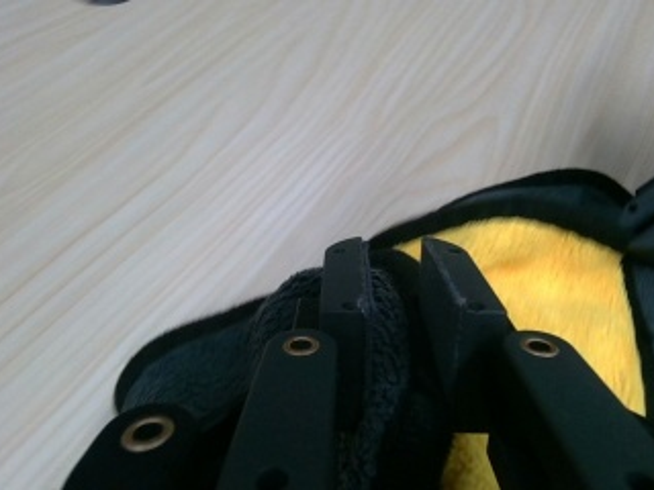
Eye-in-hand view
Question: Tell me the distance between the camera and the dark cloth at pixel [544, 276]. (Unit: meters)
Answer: 0.160 metres

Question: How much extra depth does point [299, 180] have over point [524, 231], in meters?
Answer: 0.070 metres

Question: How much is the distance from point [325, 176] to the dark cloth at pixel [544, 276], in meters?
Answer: 0.120 metres

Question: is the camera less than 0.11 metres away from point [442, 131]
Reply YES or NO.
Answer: NO

